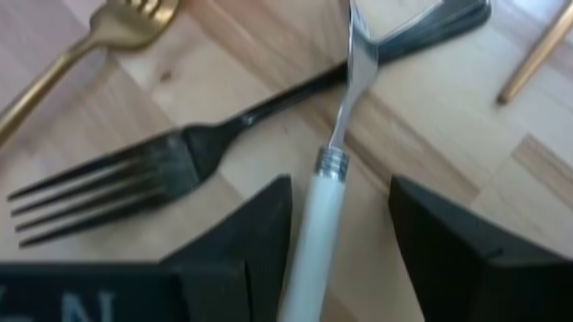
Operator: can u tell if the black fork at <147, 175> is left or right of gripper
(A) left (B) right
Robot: (A)
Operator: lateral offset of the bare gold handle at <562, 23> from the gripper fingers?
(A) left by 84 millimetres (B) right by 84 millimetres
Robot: (B)
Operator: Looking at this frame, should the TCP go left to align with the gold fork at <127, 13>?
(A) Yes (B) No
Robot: (A)
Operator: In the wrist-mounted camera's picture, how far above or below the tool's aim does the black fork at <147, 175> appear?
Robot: up by 3 millimetres
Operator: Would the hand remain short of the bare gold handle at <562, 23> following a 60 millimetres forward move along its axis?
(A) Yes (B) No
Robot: (B)
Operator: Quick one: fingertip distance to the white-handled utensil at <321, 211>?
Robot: 15 millimetres
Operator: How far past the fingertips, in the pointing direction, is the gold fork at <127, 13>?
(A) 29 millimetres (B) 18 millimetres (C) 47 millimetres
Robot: (C)
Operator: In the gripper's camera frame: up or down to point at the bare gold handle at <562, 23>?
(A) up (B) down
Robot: (A)
